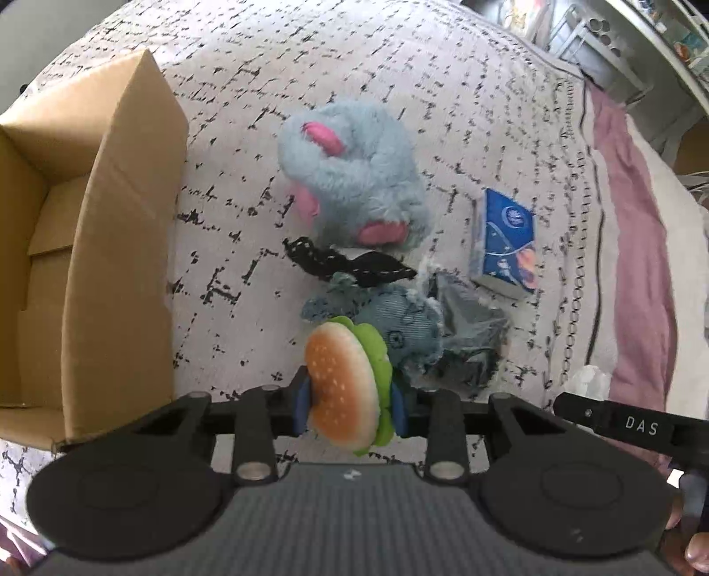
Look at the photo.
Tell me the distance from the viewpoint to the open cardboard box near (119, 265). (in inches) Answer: 4.7in
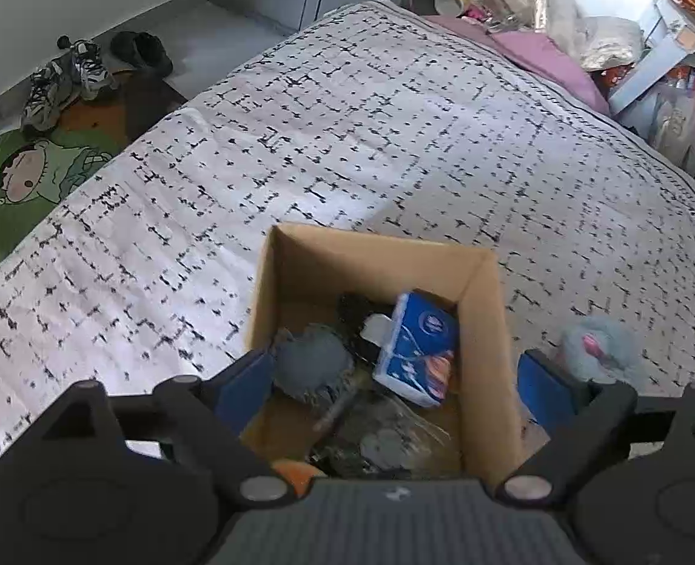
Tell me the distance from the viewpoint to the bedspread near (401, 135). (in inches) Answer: 20.3in
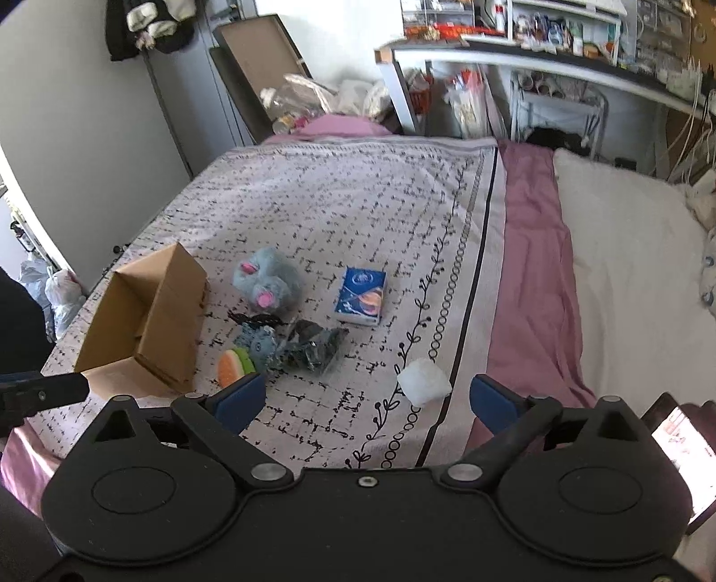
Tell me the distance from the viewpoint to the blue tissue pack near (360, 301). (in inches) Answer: 16.1in
